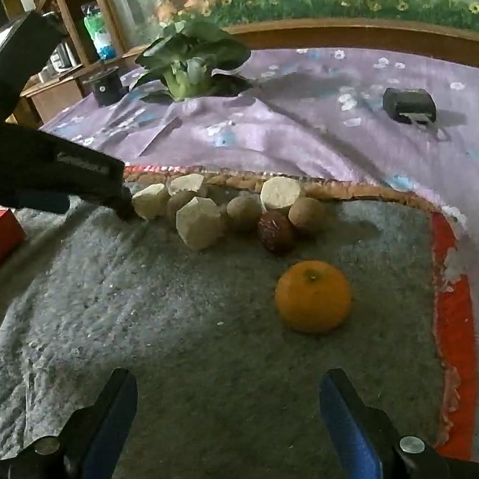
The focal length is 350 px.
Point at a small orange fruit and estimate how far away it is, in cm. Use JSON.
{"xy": [312, 297], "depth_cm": 14.2}
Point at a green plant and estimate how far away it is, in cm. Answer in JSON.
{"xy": [193, 47], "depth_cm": 35.7}
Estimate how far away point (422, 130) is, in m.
0.265
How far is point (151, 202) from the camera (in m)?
0.236
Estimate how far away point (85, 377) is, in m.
0.170
